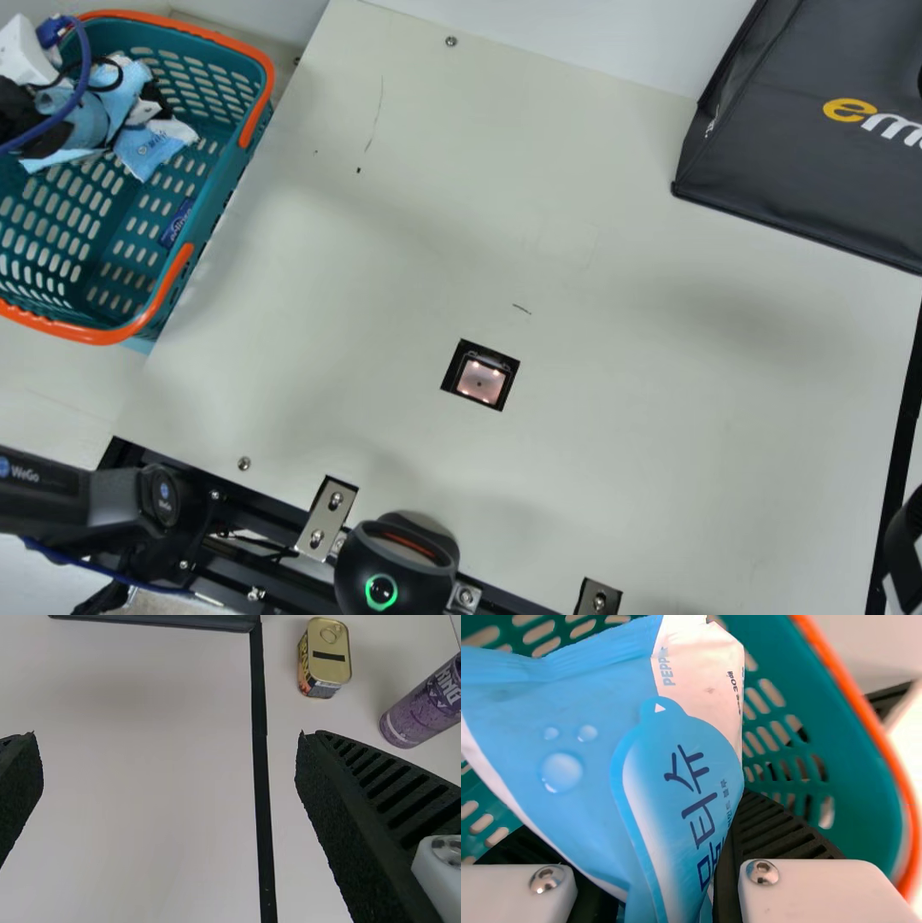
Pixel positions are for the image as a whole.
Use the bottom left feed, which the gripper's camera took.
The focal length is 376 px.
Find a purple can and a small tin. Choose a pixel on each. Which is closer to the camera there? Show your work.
Purple can: at (438, 703), depth ≈ 39.2 cm
Small tin: at (328, 657), depth ≈ 47.9 cm
Depths: 39.2 < 47.9
Closer to the camera: purple can
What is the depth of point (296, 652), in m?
0.535
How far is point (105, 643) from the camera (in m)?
0.516
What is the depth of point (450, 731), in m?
0.499
